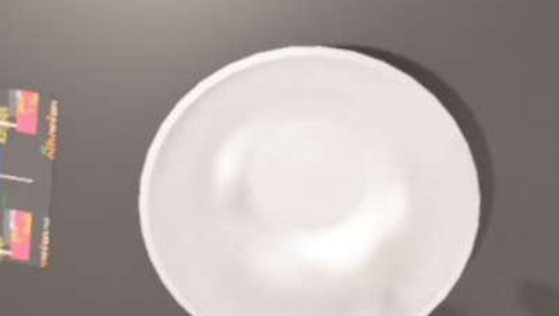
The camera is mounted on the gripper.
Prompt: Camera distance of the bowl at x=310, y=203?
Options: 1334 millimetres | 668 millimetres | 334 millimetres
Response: 334 millimetres

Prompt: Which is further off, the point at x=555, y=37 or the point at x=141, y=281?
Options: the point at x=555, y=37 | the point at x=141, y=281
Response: the point at x=141, y=281

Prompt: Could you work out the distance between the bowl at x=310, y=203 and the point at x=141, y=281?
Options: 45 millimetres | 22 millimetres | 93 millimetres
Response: 93 millimetres

